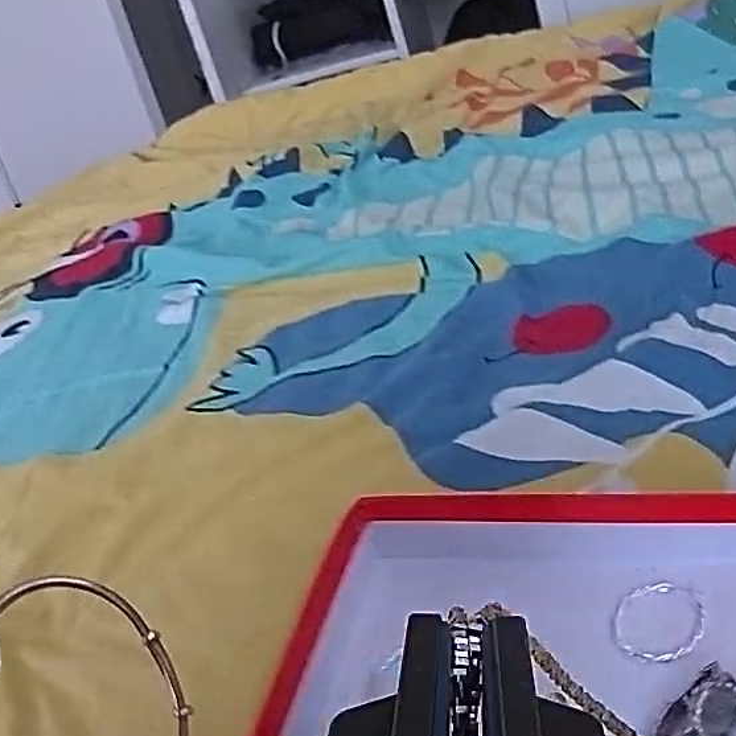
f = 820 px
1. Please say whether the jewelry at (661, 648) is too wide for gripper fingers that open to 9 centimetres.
No
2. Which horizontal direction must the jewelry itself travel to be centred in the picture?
left
